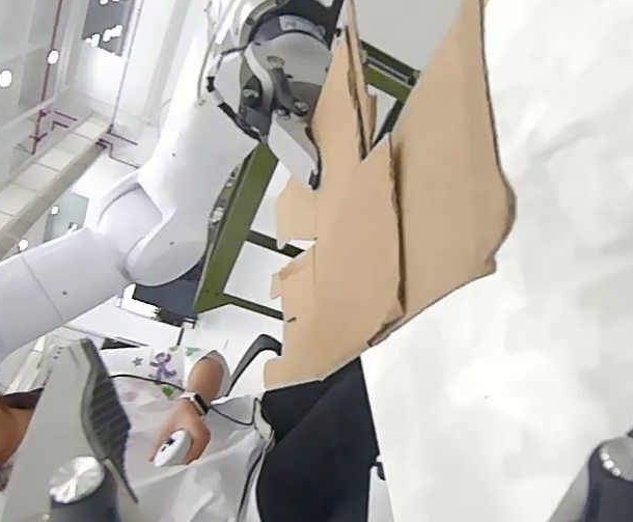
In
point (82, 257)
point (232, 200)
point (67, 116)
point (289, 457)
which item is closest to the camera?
point (82, 257)

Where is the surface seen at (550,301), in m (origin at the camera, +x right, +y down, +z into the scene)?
(0.178, 0.027, 0.357)

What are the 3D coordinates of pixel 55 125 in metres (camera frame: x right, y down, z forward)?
(-3.261, -1.726, 6.632)

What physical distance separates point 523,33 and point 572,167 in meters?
0.20

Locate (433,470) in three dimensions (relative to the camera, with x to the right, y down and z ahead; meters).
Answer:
(0.106, 0.190, 0.432)

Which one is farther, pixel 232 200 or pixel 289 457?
pixel 232 200

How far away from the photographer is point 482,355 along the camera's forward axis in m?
0.42

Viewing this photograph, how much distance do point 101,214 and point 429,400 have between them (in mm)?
417

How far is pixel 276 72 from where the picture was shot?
31.5 cm

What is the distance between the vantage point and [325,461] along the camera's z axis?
0.86m

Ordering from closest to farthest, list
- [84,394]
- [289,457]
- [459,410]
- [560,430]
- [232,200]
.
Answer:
[84,394] → [560,430] → [459,410] → [289,457] → [232,200]

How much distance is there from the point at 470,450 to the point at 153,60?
6746 mm

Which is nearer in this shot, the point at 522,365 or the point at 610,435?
the point at 610,435

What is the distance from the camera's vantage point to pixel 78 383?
0.345 feet

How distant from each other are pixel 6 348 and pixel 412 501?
45.7cm

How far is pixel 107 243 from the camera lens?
0.59 m

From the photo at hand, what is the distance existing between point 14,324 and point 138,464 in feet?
1.61

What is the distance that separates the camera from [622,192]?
320 millimetres

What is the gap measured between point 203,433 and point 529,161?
2.523 ft

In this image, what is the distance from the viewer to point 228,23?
15.38 inches

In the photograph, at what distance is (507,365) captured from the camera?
38.2 centimetres

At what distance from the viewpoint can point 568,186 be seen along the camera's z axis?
0.37m
